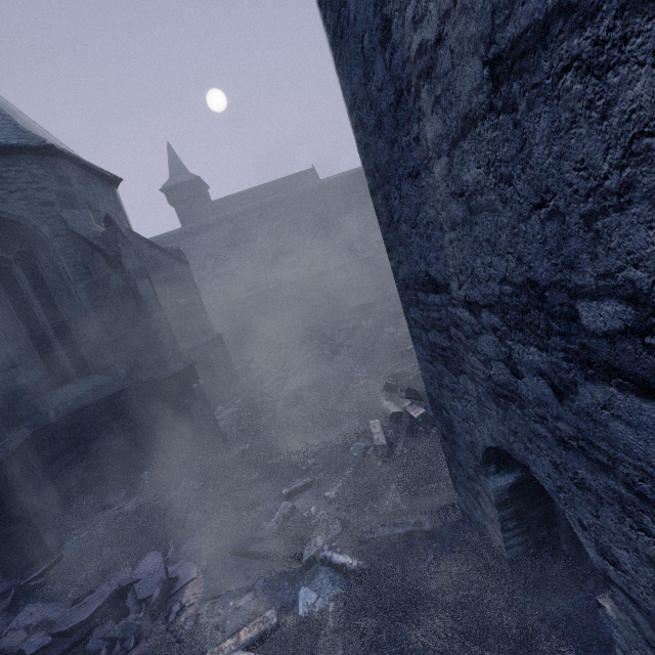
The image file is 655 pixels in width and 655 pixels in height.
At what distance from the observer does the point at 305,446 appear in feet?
20.9

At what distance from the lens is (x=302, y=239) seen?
21.9m

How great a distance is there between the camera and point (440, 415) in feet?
12.0

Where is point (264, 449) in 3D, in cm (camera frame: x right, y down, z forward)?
(-125, 244, 653)

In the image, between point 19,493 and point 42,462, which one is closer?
point 19,493

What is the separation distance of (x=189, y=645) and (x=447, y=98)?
211 inches

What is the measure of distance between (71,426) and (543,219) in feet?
27.4

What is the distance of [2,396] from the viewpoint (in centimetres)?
604

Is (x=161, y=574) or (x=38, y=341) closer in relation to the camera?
(x=161, y=574)

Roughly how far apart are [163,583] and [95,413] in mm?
4046

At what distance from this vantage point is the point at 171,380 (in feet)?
23.5

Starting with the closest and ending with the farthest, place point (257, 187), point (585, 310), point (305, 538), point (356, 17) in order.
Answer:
point (585, 310)
point (356, 17)
point (305, 538)
point (257, 187)

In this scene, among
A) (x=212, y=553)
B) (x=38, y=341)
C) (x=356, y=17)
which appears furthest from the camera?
(x=38, y=341)

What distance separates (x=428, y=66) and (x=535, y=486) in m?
3.33

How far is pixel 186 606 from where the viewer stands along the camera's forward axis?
4.14 m

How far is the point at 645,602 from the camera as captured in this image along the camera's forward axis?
1.49m

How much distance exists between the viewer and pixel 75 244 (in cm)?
697

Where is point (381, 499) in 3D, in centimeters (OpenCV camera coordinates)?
(74, 238, 453)

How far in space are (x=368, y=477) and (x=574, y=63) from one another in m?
5.04

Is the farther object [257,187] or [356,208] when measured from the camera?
[257,187]

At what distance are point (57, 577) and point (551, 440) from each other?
273 inches

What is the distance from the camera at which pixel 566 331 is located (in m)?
1.40

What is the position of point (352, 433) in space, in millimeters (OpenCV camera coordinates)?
(483, 2039, 6305)
